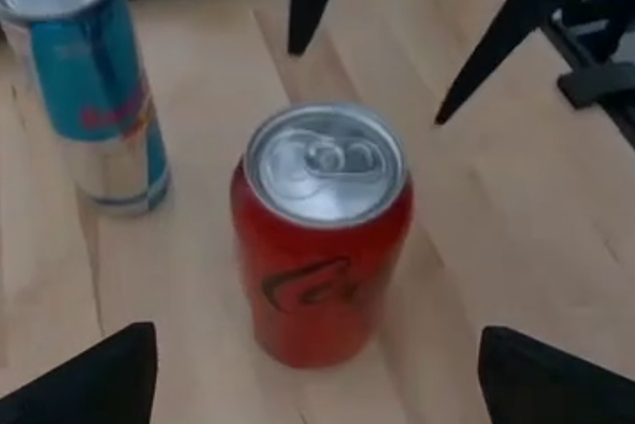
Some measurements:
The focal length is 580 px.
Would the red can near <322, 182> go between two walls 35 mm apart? No.
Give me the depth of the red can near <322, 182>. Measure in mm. About 190 mm.
